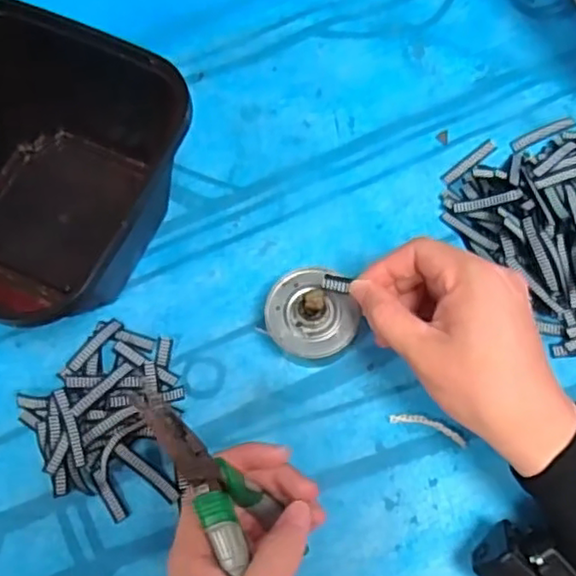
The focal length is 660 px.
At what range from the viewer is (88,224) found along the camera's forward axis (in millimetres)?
475

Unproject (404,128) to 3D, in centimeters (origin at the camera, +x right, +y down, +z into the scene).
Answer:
(8.8, -11.9, 49.7)

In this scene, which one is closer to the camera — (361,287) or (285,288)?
(361,287)

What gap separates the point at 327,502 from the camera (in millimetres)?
411

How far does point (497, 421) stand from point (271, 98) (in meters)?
0.300

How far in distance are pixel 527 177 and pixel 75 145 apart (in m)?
0.327

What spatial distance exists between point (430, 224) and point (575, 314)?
117 millimetres

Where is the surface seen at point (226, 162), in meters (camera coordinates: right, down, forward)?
(-0.045, -0.093, 0.499)

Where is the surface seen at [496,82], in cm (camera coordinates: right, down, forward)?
(15.9, -15.7, 50.5)

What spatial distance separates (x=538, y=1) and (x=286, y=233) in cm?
28.1

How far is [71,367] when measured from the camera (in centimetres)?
43.6

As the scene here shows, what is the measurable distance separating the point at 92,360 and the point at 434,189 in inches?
10.55

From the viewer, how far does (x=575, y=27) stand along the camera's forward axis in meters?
0.516

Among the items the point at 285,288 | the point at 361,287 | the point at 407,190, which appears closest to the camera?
the point at 361,287

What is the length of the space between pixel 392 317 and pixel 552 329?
139 millimetres

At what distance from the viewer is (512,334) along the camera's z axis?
341 millimetres

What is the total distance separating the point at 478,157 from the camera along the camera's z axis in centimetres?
48.8

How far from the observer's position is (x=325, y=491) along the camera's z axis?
41.4cm

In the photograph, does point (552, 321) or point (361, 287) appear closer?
point (361, 287)

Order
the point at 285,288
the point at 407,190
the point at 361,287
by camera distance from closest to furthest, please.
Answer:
the point at 361,287 < the point at 285,288 < the point at 407,190

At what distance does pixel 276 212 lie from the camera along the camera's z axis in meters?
0.482

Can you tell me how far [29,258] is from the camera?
1.562ft

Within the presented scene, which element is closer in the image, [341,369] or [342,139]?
[341,369]
